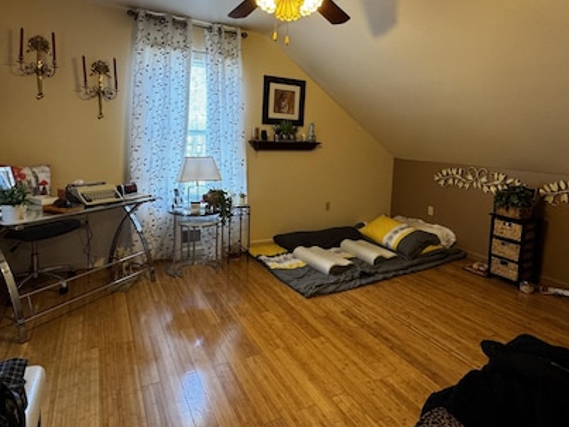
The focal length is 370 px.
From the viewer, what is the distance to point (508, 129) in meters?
3.17

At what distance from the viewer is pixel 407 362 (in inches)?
93.8

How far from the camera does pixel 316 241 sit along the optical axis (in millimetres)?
4365

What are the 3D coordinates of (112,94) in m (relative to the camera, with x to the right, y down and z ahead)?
(-1.60, -1.13, 3.35)

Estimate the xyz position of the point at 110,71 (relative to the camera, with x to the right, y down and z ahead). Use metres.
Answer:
(-1.60, -1.33, 3.30)

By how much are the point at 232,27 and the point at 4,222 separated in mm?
2647

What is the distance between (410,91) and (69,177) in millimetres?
3309

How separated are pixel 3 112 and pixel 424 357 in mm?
3691

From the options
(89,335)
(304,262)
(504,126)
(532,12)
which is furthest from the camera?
(304,262)

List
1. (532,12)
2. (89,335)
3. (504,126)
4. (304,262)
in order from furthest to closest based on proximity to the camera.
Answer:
(304,262)
(504,126)
(89,335)
(532,12)

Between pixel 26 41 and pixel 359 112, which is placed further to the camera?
pixel 359 112

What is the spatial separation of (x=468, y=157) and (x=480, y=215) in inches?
26.2

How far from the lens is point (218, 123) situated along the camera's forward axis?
382 centimetres

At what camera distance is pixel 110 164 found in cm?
351

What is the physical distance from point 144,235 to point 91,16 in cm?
206

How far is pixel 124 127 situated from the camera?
137 inches

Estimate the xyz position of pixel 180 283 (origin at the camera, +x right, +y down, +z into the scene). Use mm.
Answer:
(-936, 605, 3456)

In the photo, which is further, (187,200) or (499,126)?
(187,200)

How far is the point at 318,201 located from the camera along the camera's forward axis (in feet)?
15.7

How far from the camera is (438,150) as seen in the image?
14.0ft

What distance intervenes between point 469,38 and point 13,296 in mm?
3515

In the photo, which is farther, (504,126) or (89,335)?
(504,126)

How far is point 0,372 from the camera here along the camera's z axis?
1359 millimetres
